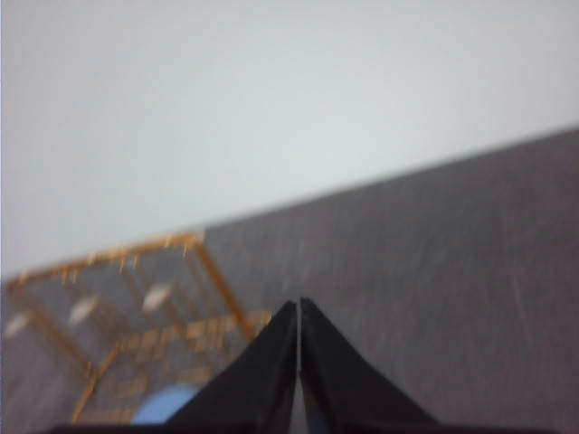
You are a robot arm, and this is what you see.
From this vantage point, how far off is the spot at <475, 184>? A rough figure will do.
626mm
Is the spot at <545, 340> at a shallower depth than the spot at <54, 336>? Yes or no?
Yes
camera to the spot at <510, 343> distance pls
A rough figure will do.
371mm
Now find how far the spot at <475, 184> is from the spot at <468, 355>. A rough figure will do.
328mm
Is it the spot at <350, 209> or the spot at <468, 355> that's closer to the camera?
The spot at <468, 355>
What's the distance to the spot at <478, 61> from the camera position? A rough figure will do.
654mm
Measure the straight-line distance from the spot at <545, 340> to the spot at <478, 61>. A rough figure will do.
465mm
